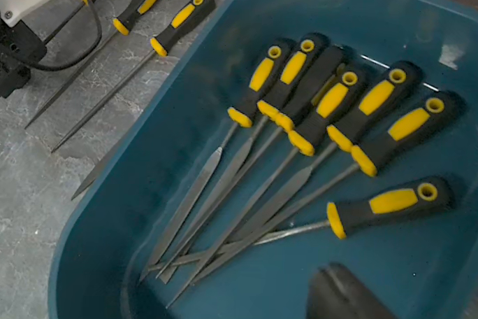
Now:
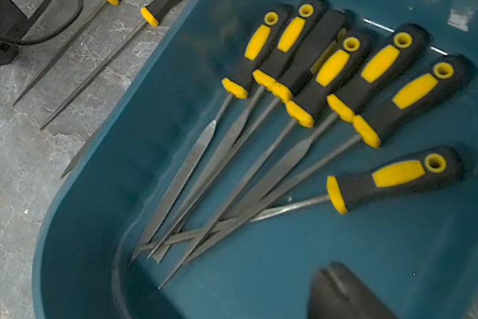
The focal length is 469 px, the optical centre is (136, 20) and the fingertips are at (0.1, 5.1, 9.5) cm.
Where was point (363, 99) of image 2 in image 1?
[360, 130]
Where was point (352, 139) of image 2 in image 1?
[350, 167]
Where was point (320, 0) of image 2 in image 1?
[320, 36]
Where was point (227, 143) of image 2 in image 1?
[232, 169]
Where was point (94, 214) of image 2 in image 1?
[105, 235]
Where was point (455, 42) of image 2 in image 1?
[445, 79]
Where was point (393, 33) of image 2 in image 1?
[388, 69]
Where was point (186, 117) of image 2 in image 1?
[193, 143]
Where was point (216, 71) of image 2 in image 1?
[222, 100]
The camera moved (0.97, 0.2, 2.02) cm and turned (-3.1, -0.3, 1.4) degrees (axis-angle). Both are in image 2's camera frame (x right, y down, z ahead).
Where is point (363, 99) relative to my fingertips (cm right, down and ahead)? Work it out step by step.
In image 1: (360, 130)
Lens distortion: small
Corrected for the turn = (360, 130) rotated by (3.1, 0.3, -1.4) degrees = (363, 98)
Disparity in y = 98 − 99 = -1 px, too small to triangulate
Depth ≈ 25.4 cm
Right of the camera ≈ 12.3 cm
Down from the camera ≈ 4.0 cm
From the fingertips = (right, down, depth) − fingertips = (12.3, 4.0, 25.4) − (0.1, 5.1, 9.5) = (12.2, -1.1, 15.9) cm
If I closed now, would that point be between the fingertips? no
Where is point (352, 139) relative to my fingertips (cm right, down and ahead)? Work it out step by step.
In image 1: (350, 167)
Lens distortion: small
Corrected for the turn = (350, 167) rotated by (3.1, 0.3, -1.4) degrees = (353, 135)
Disparity in y = 135 − 139 = -4 px, too small to triangulate
Depth ≈ 25.2 cm
Right of the camera ≈ 11.6 cm
Down from the camera ≈ 6.0 cm
From the fingertips = (right, down, depth) − fingertips = (11.6, 6.0, 25.2) − (0.1, 5.1, 9.5) = (11.5, 0.9, 15.7) cm
If I closed now, would that point be between the fingertips? no
